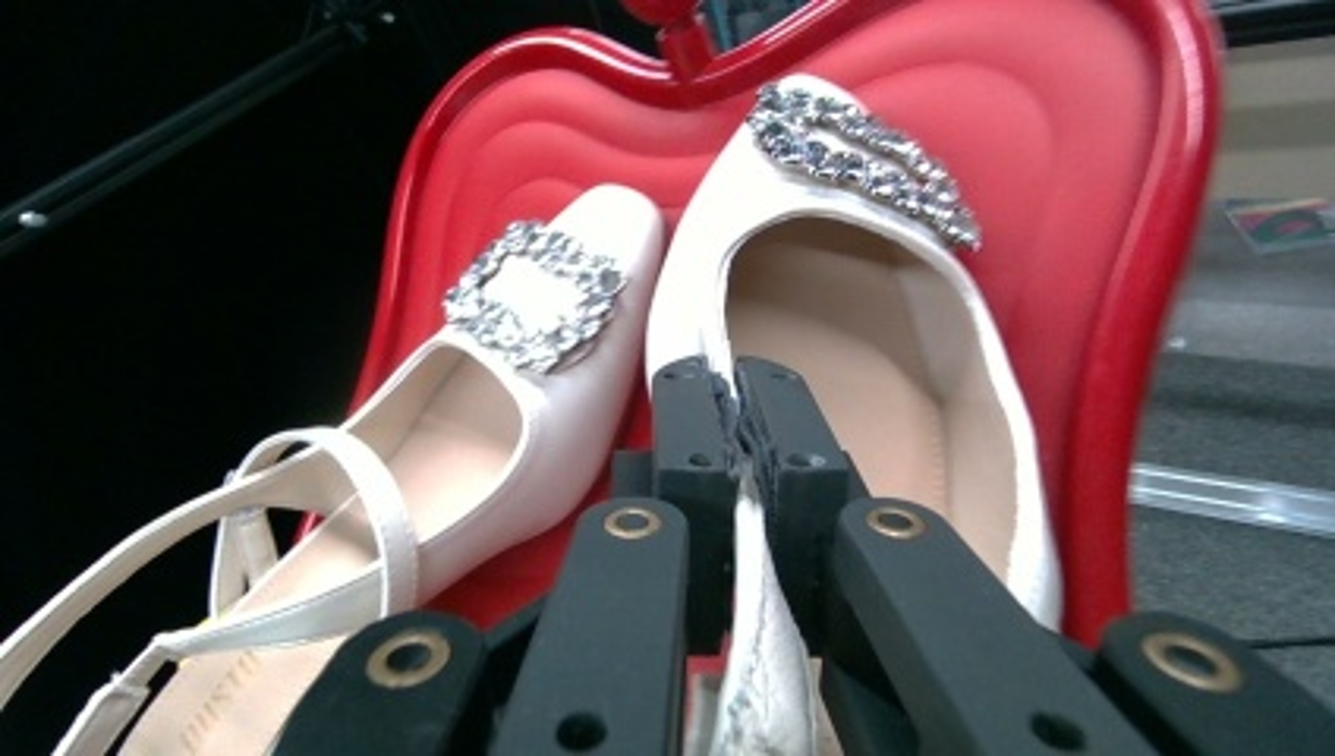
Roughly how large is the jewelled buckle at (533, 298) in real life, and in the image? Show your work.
Real span ≈ 4.0 cm
Edges: (497, 352), (573, 240)
Span in pixels = √((573 - 497)² + (352 - 240)²) = 135 px
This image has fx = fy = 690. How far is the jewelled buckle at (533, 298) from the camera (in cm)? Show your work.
Distance = focal length · real span / span in pixels = 690 · 4.0 / 135 = 20.4 cm
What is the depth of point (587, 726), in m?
0.05
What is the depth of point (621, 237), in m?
0.20
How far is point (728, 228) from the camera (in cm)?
15.4
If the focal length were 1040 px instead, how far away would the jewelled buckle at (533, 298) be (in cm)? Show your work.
Distance = focal length · real span / span in pixels = 1040 · 4.0 / 135 = 30.8 cm
